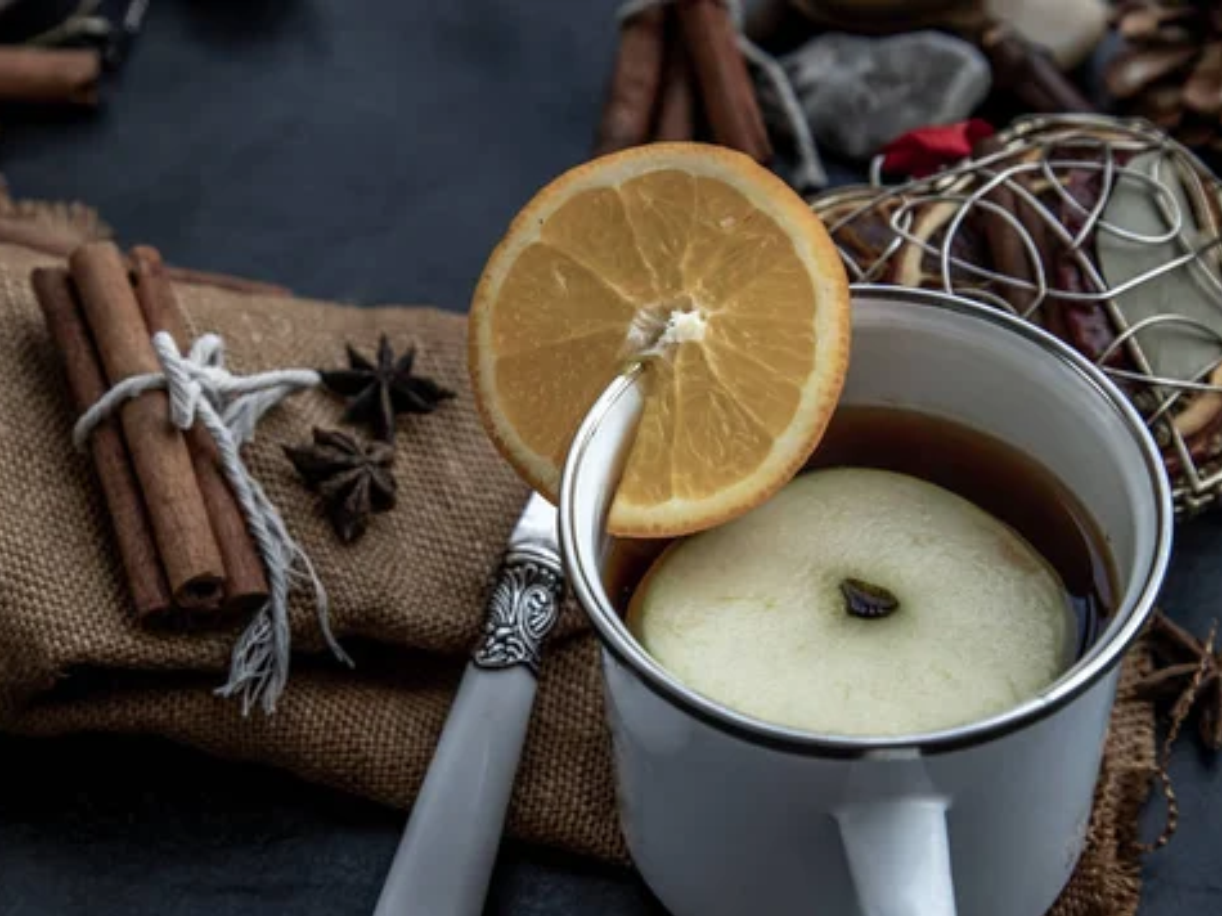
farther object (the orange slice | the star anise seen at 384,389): The star anise
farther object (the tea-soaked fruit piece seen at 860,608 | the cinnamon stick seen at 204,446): The cinnamon stick
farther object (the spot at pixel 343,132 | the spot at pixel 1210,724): The spot at pixel 343,132
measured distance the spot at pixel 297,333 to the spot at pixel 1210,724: 193 mm
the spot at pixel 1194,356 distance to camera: 499 mm
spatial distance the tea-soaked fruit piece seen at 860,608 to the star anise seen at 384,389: 133 mm
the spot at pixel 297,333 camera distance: 534 mm
